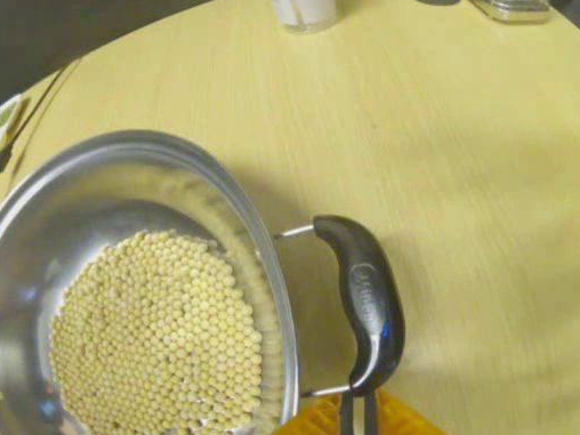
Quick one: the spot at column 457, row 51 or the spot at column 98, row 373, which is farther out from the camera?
the spot at column 457, row 51
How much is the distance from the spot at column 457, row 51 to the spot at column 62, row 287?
41 centimeters
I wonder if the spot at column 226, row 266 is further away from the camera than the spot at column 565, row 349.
yep
